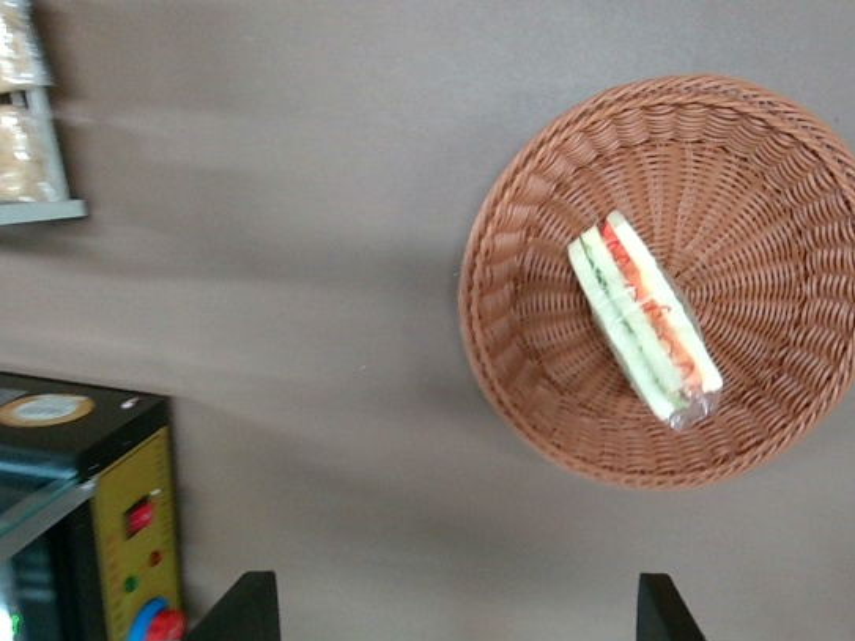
Euclidean distance to the basket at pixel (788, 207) from fingertips (mm) ... 398
gripper line to the sandwich, vertical (wrist cam) (mm; count down as positive) ... -54
left or right from the fingertips to the sandwich ... right
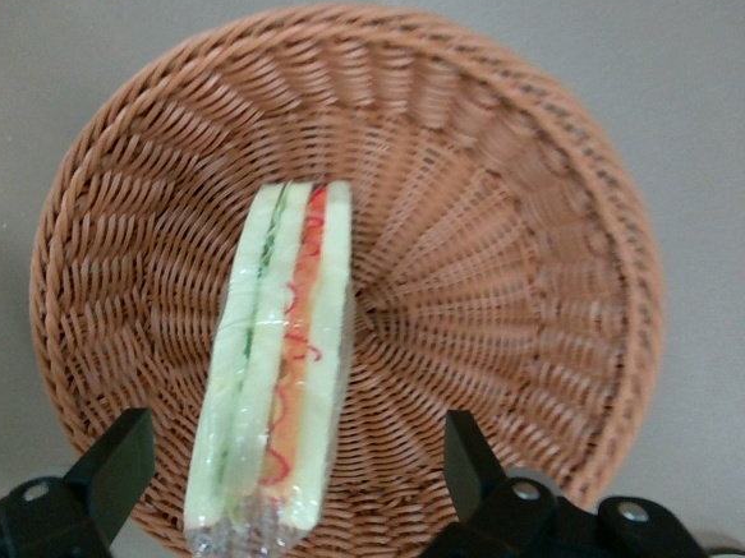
Euclidean distance to the sandwich at pixel (275, 360) from fingertips (mm) ... 32
